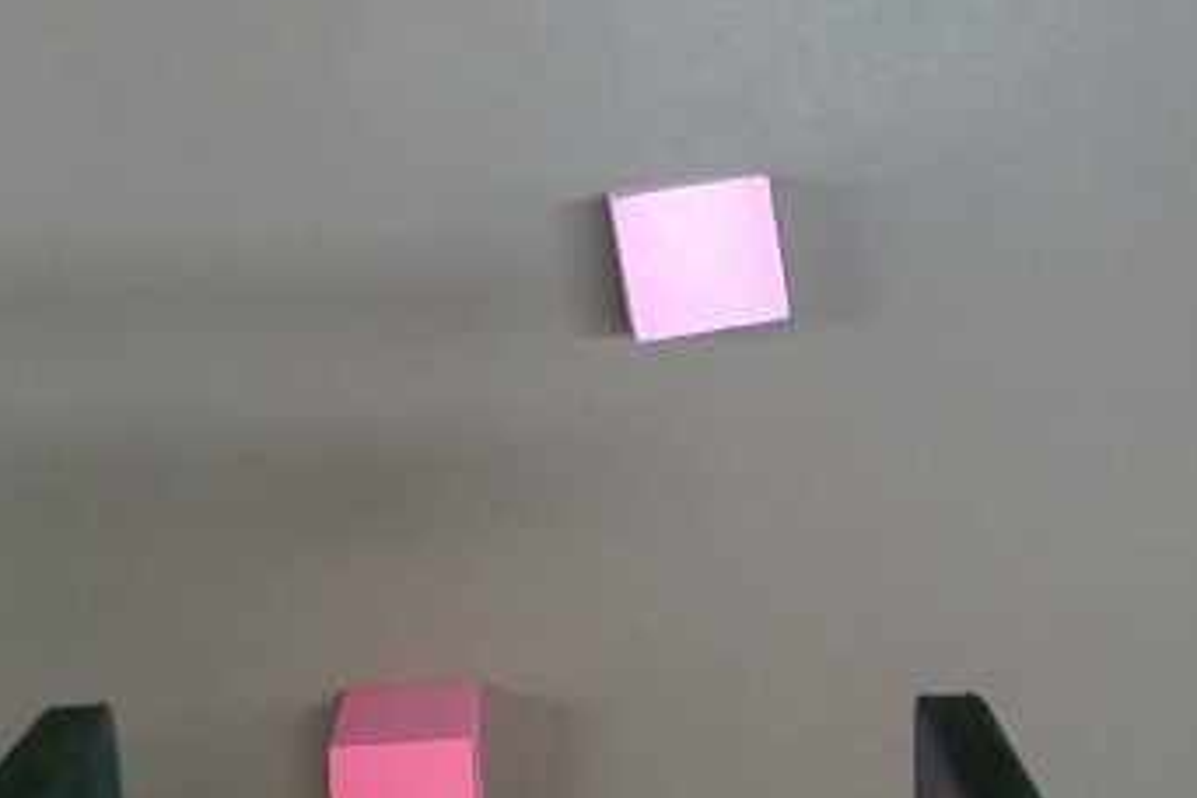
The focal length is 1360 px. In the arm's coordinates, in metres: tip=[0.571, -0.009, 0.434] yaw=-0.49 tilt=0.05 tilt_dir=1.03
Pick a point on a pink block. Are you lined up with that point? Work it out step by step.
Pink block: at (404, 747)
Spot straight below the gripper: (574, 295)
Gap right in the image: about -0.072 m
Gap up in the image: about -0.180 m
Image right, in the arm's axes = (cos(yaw), sin(yaw)) = (cos(-0.49), sin(-0.49)) = (0.882, -0.471)
Image up, in the arm's axes = (-sin(yaw), cos(yaw)) = (0.471, 0.882)
Move = gap right * image right + gap up * image up = -0.072 * (0.882, -0.471) + (-0.180) * (0.471, 0.882) = (-0.148, -0.125) m
New position = tip + move = (0.571, -0.009) + (-0.148, -0.125) = (0.423, -0.134) m
Distance to move = sqrt((-0.148)^2 + (-0.125)^2) = 0.194 m
Lined up (within 0.02 m)? 0.194 >= 0.02, so no
